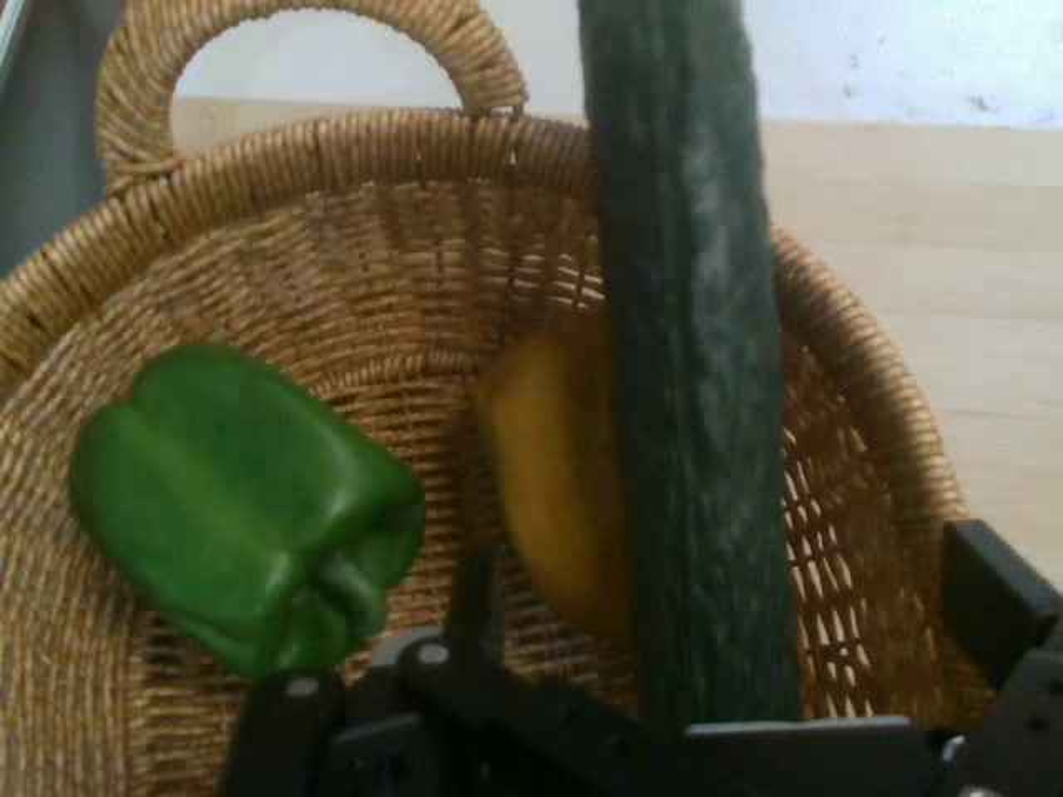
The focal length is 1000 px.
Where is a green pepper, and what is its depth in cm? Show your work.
Location: (263, 523)
Edges: (108, 406), (384, 618)
Apparent size = sqrt((384 - 108)^2 + (618 - 406)^2) = 348 px
Actual size: about 8.5 cm
Distance = focal length * actual size / apparent size = 1000 * 8.5 / 348 = 24.4 cm
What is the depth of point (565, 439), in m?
0.239
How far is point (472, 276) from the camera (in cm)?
29.4
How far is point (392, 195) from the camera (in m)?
0.275
